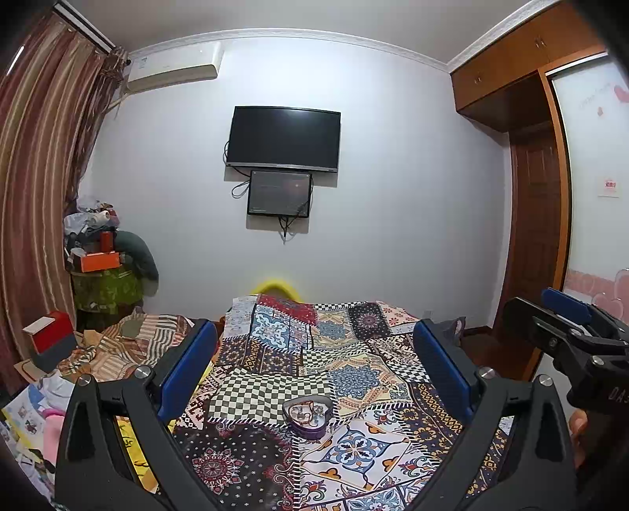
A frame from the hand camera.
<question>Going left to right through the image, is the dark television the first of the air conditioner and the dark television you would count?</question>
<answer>no</answer>
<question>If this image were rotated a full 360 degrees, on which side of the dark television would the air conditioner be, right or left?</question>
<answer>left</answer>
